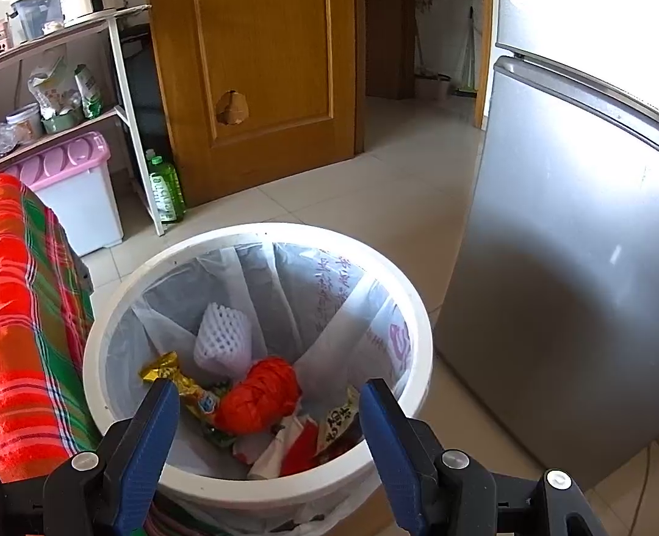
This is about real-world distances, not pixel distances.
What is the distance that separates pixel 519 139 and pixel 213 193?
1081 mm

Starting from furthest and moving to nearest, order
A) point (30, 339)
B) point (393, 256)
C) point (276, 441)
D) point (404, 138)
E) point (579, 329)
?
1. point (404, 138)
2. point (393, 256)
3. point (579, 329)
4. point (276, 441)
5. point (30, 339)

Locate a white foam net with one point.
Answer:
(224, 338)

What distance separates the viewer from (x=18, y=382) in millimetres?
145

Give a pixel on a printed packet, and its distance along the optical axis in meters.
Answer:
(340, 420), 0.339 meters

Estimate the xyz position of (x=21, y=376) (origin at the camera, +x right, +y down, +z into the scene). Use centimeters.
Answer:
(-16.8, 5.9, 15.0)

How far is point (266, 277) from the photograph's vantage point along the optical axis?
0.35 meters

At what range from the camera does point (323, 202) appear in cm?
133.5

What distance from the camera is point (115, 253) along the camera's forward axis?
1056 mm

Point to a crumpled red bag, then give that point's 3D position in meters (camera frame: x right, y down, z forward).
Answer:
(260, 396), at (-0.054, 0.104, 0.288)

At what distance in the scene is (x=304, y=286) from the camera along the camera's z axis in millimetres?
359

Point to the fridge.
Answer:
[593,249]

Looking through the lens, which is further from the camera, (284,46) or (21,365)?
(284,46)

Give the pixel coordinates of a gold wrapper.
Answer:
(178, 381)

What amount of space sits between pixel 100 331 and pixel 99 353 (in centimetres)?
2.1

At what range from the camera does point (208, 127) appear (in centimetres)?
115.5

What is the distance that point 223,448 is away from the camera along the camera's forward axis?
32.2 cm

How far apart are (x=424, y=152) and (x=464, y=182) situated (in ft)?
1.05

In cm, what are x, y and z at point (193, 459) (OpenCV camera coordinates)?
(-9.5, 13.9, 23.2)

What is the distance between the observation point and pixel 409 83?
2671 millimetres

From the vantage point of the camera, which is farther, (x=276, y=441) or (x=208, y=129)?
(x=208, y=129)

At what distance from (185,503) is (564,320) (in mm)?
528

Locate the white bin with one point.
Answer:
(416, 323)
